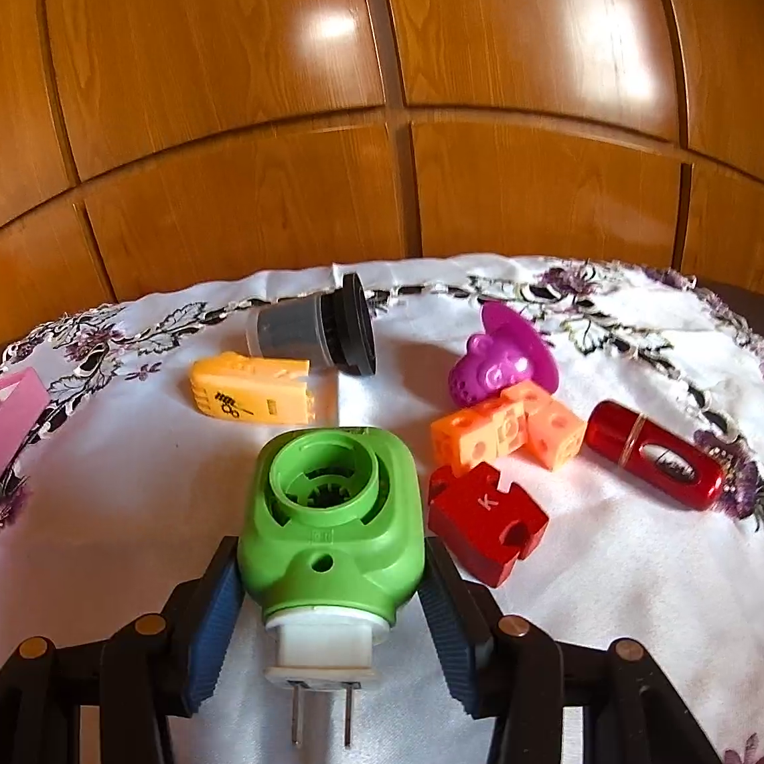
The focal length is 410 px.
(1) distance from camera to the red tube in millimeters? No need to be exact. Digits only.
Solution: 134
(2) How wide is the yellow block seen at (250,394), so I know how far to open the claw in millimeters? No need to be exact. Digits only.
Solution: 35
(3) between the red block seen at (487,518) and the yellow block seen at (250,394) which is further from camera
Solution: yellow block
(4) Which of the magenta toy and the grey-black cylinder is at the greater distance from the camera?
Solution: grey-black cylinder
